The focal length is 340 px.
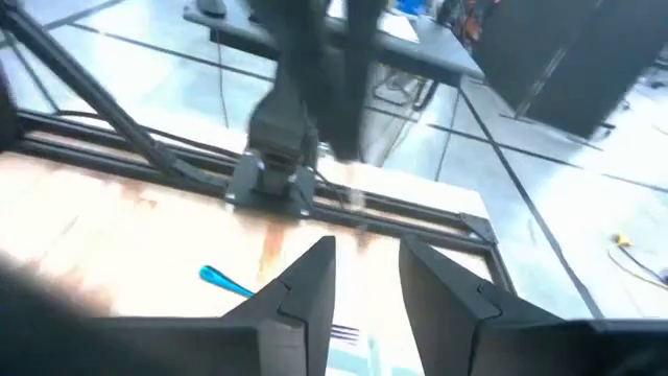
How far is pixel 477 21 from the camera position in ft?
14.460

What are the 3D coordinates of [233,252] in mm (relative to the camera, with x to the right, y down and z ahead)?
(-131, 80, 435)

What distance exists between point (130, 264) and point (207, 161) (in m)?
0.199

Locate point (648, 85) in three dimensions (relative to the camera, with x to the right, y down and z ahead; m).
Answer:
(4.592, -1.532, 4.914)

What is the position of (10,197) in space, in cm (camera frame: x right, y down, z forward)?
(-39.1, 1.0, 40.4)

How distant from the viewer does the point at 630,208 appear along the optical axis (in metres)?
2.875

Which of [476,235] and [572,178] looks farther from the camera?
[572,178]

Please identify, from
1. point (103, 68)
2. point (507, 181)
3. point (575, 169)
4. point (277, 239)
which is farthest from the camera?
point (575, 169)

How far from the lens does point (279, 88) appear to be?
1.309 feet

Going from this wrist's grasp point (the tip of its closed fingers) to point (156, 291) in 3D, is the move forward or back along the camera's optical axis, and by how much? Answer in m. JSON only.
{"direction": "forward", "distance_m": 0.259}

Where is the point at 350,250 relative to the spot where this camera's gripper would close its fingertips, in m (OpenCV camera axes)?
(0.011, 0.069, 0.384)

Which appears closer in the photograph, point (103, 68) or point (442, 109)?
point (103, 68)

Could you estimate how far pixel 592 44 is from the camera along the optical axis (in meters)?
3.161

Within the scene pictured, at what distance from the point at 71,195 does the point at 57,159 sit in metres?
0.080

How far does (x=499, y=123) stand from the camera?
351.2 centimetres

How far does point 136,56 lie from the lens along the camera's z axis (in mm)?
2438

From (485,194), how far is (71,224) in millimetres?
2423

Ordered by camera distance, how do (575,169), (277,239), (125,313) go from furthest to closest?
(575,169), (277,239), (125,313)

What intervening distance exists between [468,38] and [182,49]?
3710mm

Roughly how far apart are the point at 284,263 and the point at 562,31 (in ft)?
12.923

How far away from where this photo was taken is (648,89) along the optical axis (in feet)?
16.197

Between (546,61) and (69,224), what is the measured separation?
13.420ft

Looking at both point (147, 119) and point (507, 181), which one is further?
point (507, 181)

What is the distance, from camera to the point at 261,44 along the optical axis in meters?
0.873

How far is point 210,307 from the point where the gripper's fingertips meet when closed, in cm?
32.2

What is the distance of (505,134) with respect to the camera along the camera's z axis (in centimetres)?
334.5

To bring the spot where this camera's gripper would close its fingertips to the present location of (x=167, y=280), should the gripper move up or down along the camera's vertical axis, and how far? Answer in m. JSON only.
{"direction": "down", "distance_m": 0.084}
